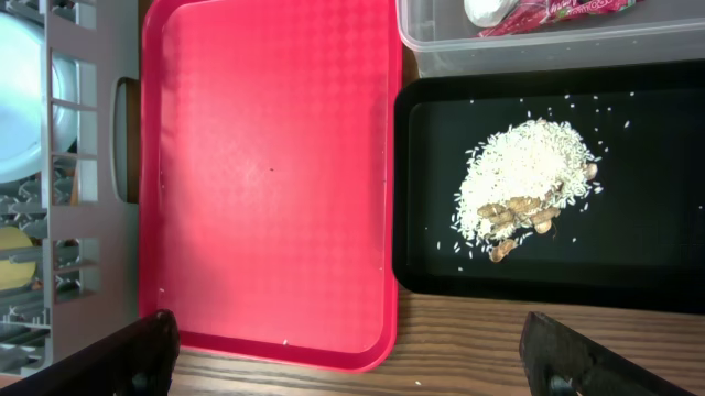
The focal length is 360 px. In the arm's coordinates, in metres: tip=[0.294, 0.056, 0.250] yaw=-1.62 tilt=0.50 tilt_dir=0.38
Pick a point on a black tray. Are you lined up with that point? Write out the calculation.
Black tray: at (630, 265)
Spot straight below the gripper: (410, 240)
Error right in the image ≈ 0.184 m
Error up in the image ≈ -0.016 m
Image right, in the arm's axes = (cos(yaw), sin(yaw)) = (cos(-1.62), sin(-1.62)) = (-0.049, -0.999)
Image up, in the arm's axes = (-sin(yaw), cos(yaw)) = (0.999, -0.049)
Move = error right × image right + error up × image up = 0.184 × (-0.049, -0.999) + (-0.016) × (0.999, -0.049) = (-0.025, -0.183) m
New position = tip + move = (0.294, 0.056) + (-0.025, -0.183) = (0.269, -0.127) m
Distance to move = √((-0.025)² + (-0.183)²) = 0.185 m
Lined up (within 0.02 m)? 0.185 ≥ 0.02, so no
